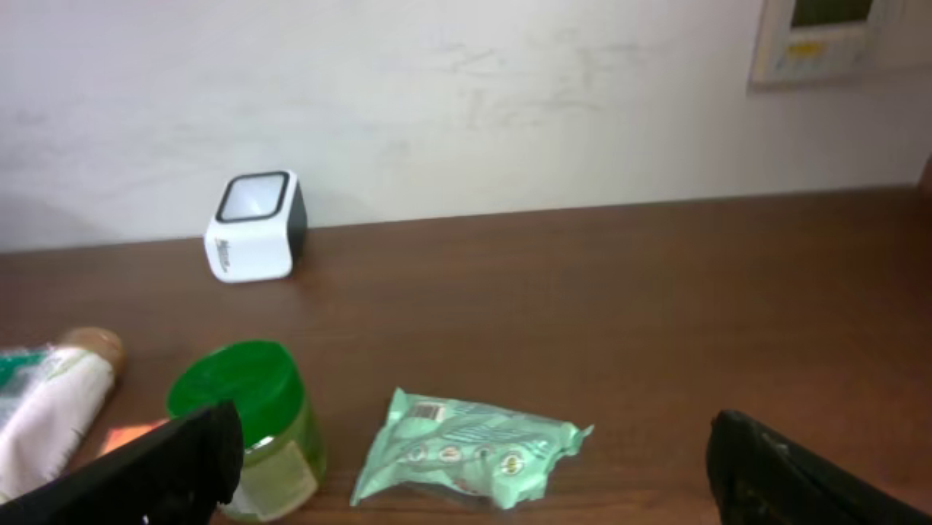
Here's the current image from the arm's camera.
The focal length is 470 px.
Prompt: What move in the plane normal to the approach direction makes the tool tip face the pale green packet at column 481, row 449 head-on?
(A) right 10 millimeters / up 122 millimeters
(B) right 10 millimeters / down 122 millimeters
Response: B

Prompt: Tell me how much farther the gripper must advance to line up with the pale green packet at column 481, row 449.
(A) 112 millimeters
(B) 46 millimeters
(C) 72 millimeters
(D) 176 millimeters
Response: A

